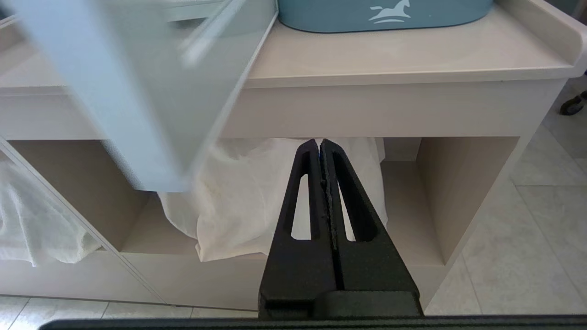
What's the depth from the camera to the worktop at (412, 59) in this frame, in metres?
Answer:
0.362
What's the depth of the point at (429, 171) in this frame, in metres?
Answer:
0.796
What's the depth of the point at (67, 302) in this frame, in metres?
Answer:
1.108
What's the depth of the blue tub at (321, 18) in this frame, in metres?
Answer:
0.422
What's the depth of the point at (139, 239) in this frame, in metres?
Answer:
0.805
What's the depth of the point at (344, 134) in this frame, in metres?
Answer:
0.421
